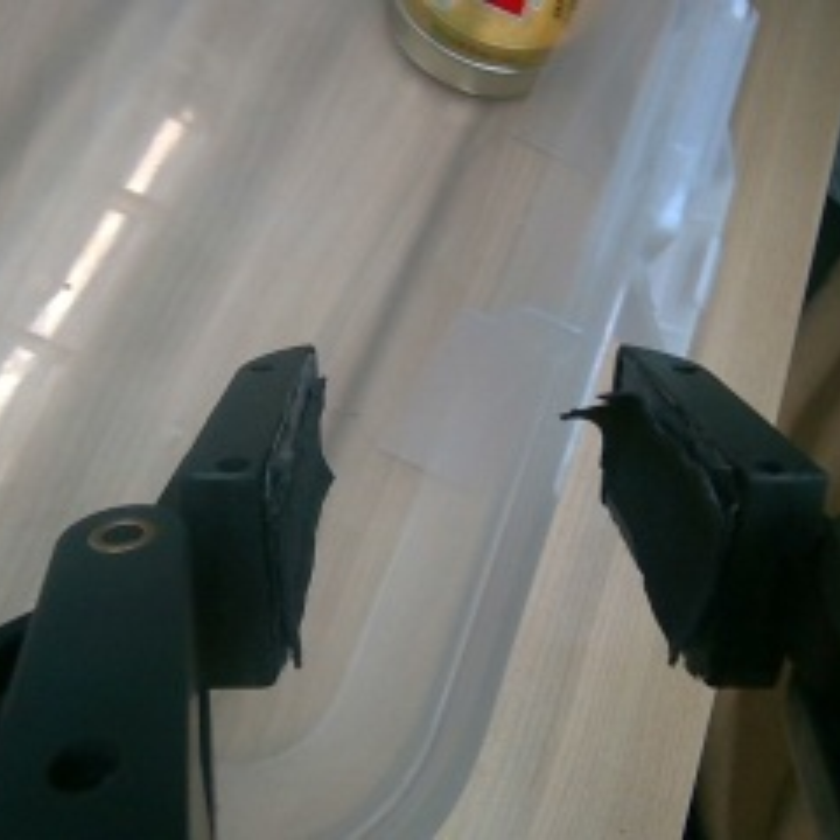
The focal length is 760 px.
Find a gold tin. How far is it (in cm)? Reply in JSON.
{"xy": [477, 43], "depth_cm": 23.5}
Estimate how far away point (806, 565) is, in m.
0.080
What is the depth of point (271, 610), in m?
0.083
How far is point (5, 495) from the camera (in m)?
0.195
